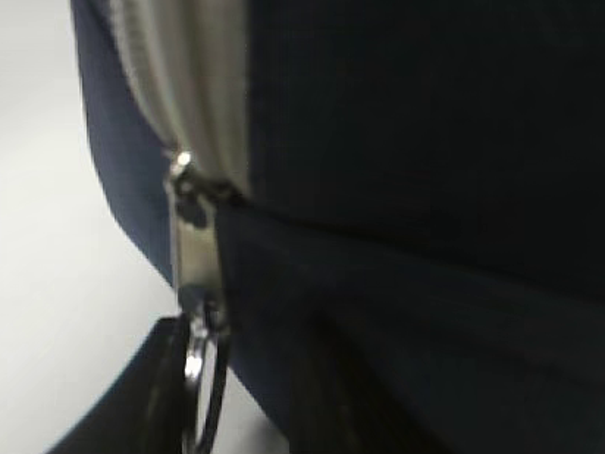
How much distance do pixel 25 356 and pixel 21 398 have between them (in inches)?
0.49

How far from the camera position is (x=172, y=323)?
113 mm

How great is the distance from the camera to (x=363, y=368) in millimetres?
99

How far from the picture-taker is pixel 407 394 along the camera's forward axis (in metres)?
0.119

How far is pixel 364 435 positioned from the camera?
0.083 metres

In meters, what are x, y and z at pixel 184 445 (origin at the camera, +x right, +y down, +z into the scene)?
(-0.018, 0.034, 0.111)

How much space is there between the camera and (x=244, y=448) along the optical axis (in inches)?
6.56

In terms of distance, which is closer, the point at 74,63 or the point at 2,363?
the point at 2,363

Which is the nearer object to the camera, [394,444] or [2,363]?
[394,444]

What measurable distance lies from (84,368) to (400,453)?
0.402 ft

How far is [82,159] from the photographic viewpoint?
0.770 ft

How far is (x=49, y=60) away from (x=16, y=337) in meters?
0.130

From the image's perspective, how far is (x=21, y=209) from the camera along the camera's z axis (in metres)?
0.220

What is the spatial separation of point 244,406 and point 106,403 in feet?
0.290

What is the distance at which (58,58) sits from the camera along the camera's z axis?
27.5cm

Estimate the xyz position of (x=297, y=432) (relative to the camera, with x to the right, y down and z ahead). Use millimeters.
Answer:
(-1, 32, 113)

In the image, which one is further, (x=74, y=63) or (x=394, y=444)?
(x=74, y=63)
